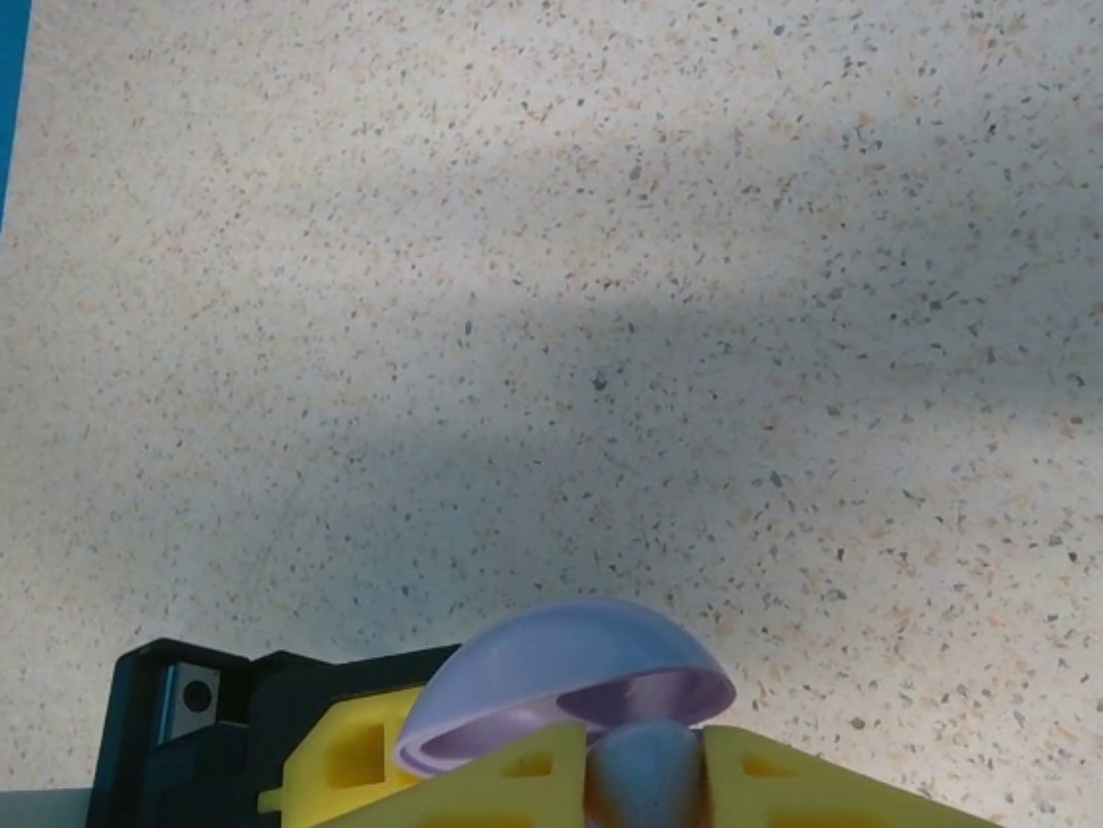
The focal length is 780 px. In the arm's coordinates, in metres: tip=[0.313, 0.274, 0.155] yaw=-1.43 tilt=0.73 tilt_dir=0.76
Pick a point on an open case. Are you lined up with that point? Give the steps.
Open case: pixel (565, 672)
Where the gripper would land if lowered straight down: (880, 653)
Offset right in the picture ≈ -0.009 m
Offset up in the picture ≈ 0.011 m (as if seen from straight overhead; perspective puts the point's pixel below the landing spot)
Picture right, in the arm's axes = (cos(yaw), sin(yaw)) = (cos(-1.43), sin(-1.43)) = (0.140, -0.990)
Picture up, in the arm's axes = (-sin(yaw), cos(yaw)) = (0.990, 0.140)
Move = offset right × picture right + offset up × picture up = -0.009 × (0.140, -0.990) + 0.011 × (0.990, 0.140) = (0.010, 0.010) m
Goal = tip + move = (0.313, 0.274) + (0.010, 0.010) = (0.323, 0.284) m
Distance to move = √(0.010² + 0.010²) = 0.014 m
Lined up (within 0.02 m)? 0.014 < 0.02, so yes
